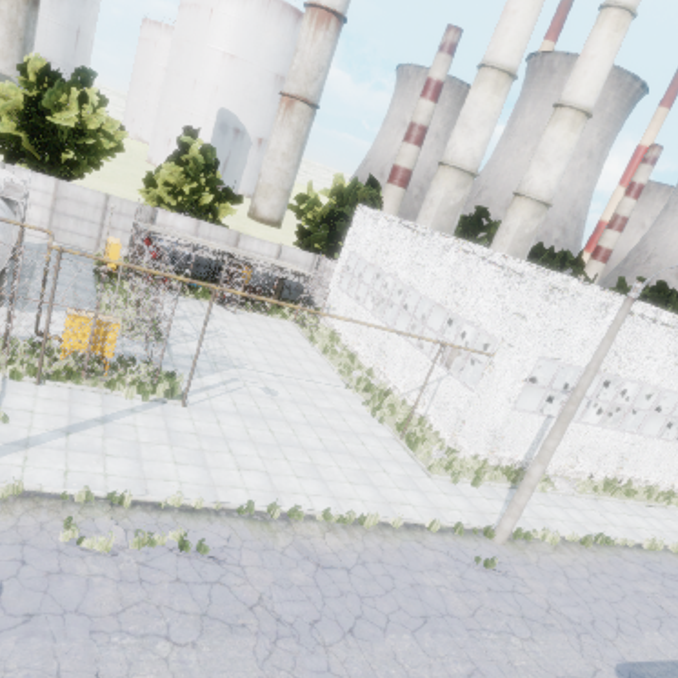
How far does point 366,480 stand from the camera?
19894mm

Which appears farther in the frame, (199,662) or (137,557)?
(137,557)

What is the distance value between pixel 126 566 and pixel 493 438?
17214 millimetres

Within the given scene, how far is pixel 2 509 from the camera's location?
12149 millimetres

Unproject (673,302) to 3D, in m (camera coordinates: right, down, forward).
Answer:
(32.00, -3.05, 59.53)

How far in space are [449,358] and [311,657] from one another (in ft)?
58.2

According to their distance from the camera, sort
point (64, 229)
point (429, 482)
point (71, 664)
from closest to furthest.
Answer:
point (71, 664) → point (429, 482) → point (64, 229)

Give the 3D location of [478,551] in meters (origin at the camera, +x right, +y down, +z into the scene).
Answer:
(4.34, 6.72, 17.92)

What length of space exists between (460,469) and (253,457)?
952 centimetres

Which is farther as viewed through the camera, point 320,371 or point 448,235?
point 448,235

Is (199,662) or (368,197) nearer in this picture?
(199,662)

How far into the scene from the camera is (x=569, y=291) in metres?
23.5

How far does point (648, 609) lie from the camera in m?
18.3

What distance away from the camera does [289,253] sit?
4201cm

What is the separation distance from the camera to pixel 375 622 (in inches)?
515

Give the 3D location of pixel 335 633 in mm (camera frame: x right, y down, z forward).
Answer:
(-91, 6554, 12247)

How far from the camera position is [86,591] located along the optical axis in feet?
35.5

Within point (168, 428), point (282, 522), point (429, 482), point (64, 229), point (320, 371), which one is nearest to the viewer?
point (282, 522)

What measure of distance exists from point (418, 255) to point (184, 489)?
19725mm

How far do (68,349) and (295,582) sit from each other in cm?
1180

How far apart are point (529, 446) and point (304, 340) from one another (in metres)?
14.1

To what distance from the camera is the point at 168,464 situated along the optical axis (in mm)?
16374

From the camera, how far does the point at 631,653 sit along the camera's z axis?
51.3 feet
